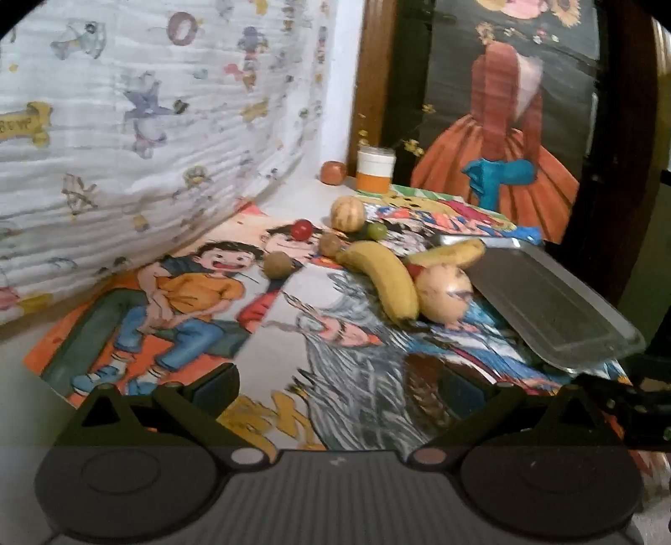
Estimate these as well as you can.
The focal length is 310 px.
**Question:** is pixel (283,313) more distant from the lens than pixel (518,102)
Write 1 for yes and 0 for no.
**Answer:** 0

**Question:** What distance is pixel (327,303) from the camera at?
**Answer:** ~0.260m.

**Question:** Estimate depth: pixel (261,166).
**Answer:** ~0.428m.

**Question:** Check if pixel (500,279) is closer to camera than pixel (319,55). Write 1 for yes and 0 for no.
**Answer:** 1

